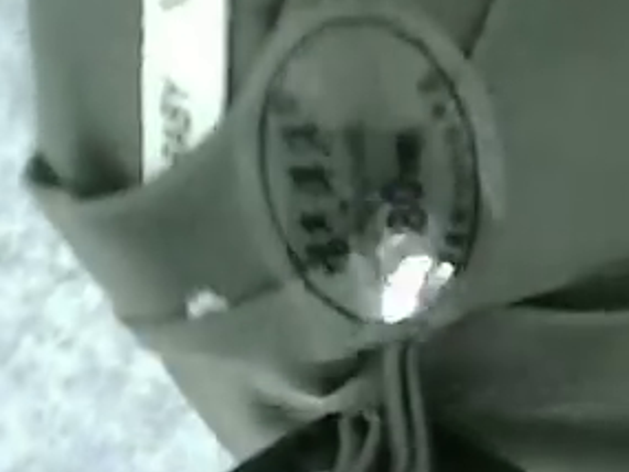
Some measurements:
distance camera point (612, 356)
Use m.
0.132 metres
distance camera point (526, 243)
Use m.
0.123 metres
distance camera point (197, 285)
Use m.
0.124 metres
